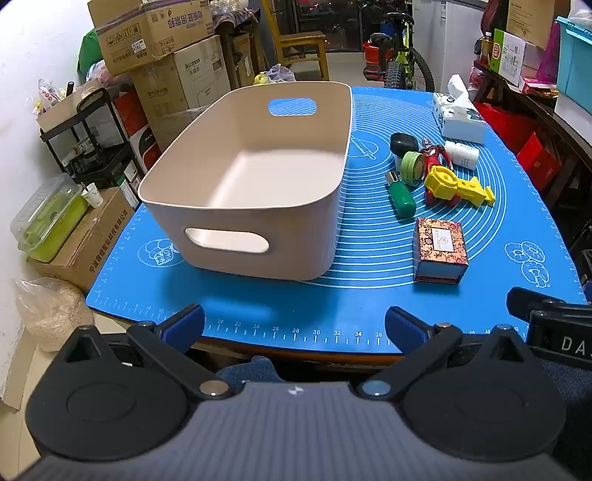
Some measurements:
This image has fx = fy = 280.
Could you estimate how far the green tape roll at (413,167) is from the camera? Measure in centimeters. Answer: ~34.2 cm
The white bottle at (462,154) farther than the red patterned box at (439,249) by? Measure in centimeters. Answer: ~12.0 cm
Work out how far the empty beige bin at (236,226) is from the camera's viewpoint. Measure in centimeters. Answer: ~22.1 cm
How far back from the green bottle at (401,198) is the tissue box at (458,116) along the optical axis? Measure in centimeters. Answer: ~9.0 cm
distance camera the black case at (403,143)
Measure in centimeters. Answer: ~37.4 cm
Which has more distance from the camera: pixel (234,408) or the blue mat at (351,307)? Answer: the blue mat at (351,307)
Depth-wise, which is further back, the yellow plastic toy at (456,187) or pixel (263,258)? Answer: the yellow plastic toy at (456,187)
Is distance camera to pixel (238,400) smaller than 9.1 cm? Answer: yes
